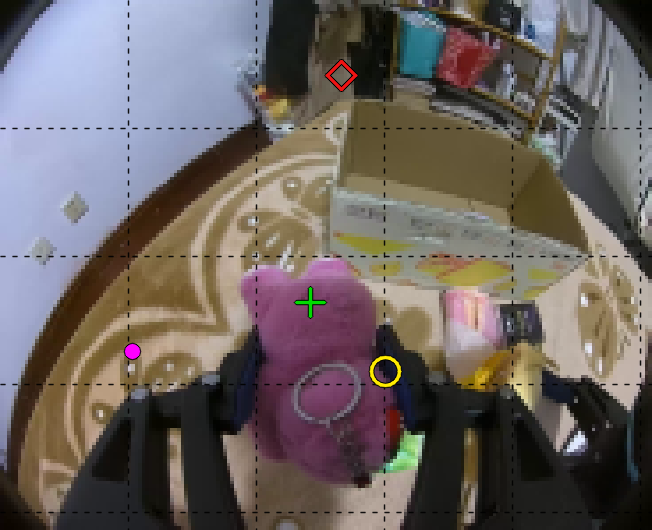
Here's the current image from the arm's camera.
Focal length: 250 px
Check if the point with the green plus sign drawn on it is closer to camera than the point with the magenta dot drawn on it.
yep
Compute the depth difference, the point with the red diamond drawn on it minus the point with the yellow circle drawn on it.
approx. 75.5cm
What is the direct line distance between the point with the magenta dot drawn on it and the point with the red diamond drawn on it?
approx. 115.4cm
